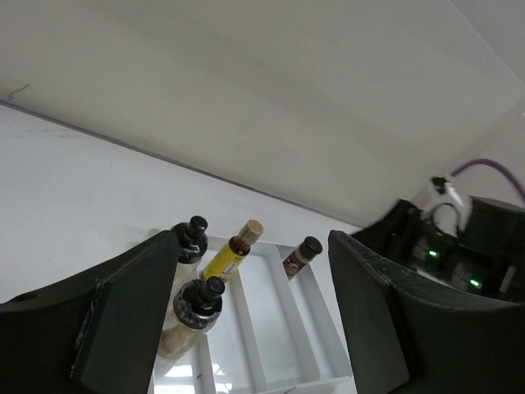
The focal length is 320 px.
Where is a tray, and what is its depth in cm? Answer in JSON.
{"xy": [272, 342], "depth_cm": 53.5}
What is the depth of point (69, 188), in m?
0.521
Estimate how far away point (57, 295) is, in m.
0.074
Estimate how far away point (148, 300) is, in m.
0.112
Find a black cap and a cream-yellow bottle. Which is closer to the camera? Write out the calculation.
Black cap: pixel (310, 248), depth ~ 59.9 cm
Cream-yellow bottle: pixel (234, 252), depth ~ 48.5 cm
Compare the depths: 48.5 < 59.9
Closer: cream-yellow bottle
